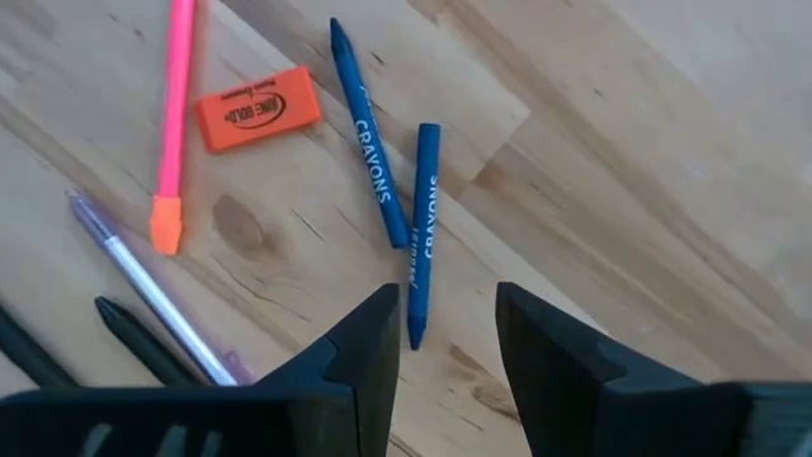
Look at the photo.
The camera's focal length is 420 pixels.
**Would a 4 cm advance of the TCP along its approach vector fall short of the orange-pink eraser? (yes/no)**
Yes

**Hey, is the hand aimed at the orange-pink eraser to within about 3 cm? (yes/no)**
No

